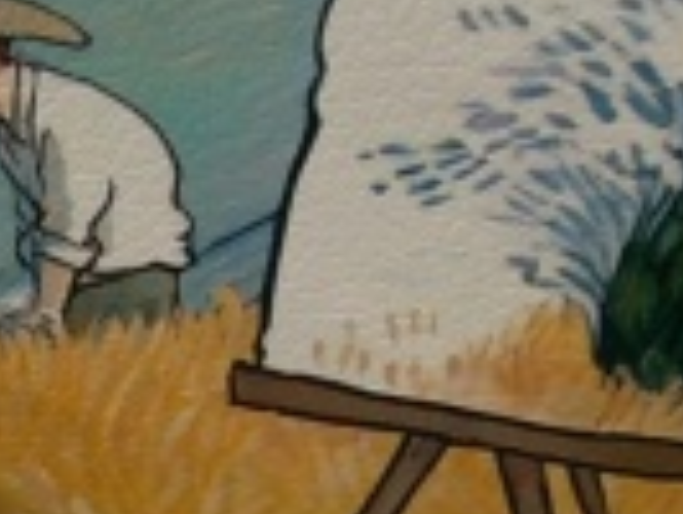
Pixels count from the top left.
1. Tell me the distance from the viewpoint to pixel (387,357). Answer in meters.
0.082
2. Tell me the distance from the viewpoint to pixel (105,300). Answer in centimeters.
8.0
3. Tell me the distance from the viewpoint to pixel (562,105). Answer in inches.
3.0
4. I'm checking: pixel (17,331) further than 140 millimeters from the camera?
no
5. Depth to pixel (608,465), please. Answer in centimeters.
8.4
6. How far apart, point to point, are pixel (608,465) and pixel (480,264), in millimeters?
18
